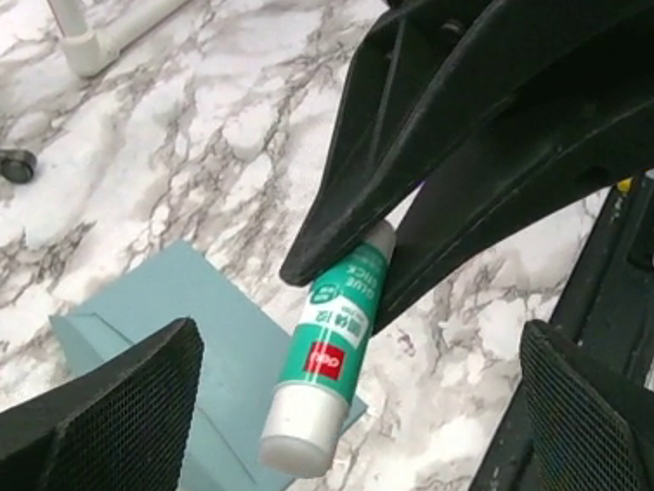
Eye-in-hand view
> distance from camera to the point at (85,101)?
694 millimetres
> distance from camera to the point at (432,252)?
180 millimetres
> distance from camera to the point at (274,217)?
602 millimetres
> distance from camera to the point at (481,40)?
148 millimetres
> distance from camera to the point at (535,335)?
133 millimetres
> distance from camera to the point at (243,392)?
505 millimetres
